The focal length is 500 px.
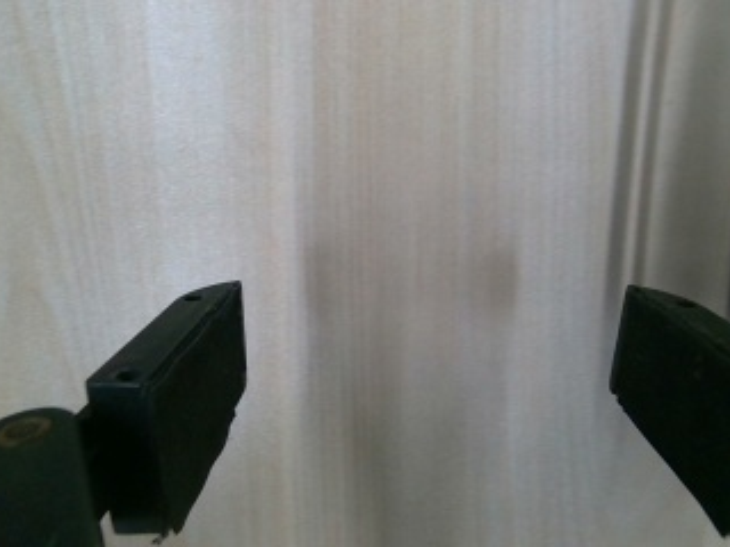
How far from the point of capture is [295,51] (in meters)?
0.126

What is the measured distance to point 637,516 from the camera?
147 mm

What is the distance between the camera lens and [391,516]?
0.147 m

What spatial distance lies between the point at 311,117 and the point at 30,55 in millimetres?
72

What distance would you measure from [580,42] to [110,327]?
0.479 ft

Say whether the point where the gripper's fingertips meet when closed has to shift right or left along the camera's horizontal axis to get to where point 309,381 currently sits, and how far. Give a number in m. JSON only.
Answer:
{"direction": "left", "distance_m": 0.028}

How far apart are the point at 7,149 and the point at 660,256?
176 millimetres

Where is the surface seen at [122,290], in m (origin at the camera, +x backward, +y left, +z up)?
(-0.135, 0.065, -0.005)

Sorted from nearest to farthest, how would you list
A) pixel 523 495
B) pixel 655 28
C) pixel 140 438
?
pixel 140 438
pixel 655 28
pixel 523 495

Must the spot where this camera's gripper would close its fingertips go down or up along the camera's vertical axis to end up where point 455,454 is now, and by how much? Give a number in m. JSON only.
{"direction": "down", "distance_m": 0.046}

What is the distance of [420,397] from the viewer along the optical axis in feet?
0.462

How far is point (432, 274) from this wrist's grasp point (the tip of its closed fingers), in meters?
0.025

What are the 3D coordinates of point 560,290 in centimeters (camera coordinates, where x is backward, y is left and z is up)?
(-13.6, -5.4, -0.5)

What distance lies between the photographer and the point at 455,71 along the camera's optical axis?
0.417ft

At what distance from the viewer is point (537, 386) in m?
0.141

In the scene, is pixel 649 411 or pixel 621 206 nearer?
pixel 649 411

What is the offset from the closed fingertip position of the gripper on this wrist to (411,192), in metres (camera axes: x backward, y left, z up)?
(-0.020, 0.000, 0.028)

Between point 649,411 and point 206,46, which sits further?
point 206,46

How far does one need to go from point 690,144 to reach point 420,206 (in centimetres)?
7.4

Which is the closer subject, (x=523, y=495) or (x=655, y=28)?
(x=655, y=28)

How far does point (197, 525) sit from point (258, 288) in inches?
2.91

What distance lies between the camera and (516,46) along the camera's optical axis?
126 millimetres

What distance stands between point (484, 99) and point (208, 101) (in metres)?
0.071

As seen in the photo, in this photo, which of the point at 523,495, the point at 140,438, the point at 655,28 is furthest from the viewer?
the point at 523,495

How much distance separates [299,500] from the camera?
0.146 metres

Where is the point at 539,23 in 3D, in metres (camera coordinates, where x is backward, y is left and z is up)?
(-0.125, -0.045, 0.064)

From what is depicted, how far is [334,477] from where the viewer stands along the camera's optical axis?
0.474 ft
